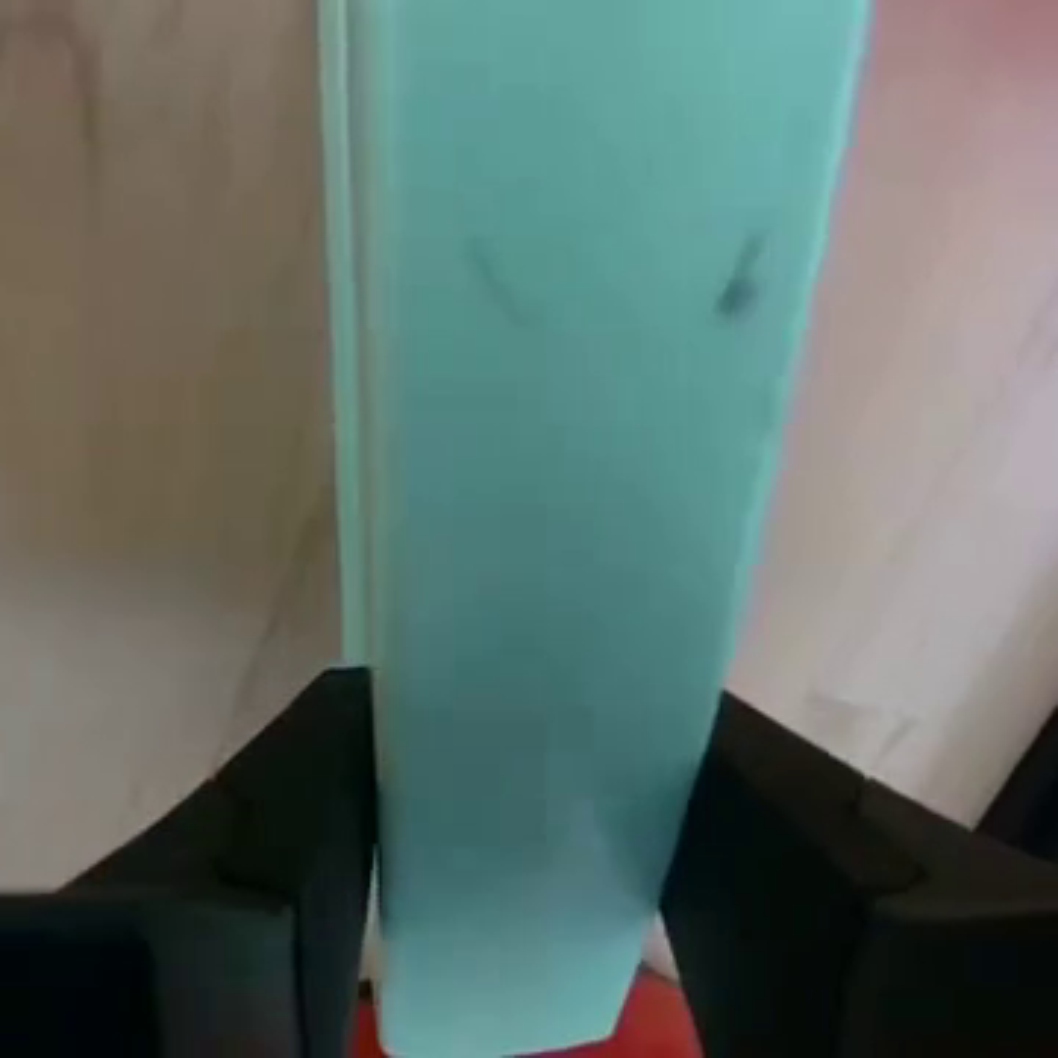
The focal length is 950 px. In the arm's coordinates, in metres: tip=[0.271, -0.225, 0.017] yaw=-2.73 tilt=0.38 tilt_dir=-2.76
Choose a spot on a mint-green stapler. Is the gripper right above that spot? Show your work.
Mint-green stapler: pixel (583, 501)
Spot straight below the gripper: (501, 696)
Gap right in the picture: about -0.014 m (measured parallel to the ground, though from here the point appears right of the landing spot)
Gap up in the picture: about 0.036 m
Picture right, in the arm's axes = (cos(yaw), sin(yaw)) = (cos(-2.73), sin(-2.73)) = (-0.916, -0.400)
Picture up, in the arm's axes = (-sin(yaw), cos(yaw)) = (0.400, -0.916)
Move = gap right * picture right + gap up * picture up = -0.014 * (-0.916, -0.400) + 0.036 * (0.400, -0.916) = (0.027, -0.027) m
Target = tip + move = (0.271, -0.225) + (0.027, -0.027) = (0.298, -0.252) m
Length of the move = sqrt(0.027^2 + (-0.027)^2) = 0.038 m
Lined up (within 0.02 m)? 0.038 >= 0.02, so no
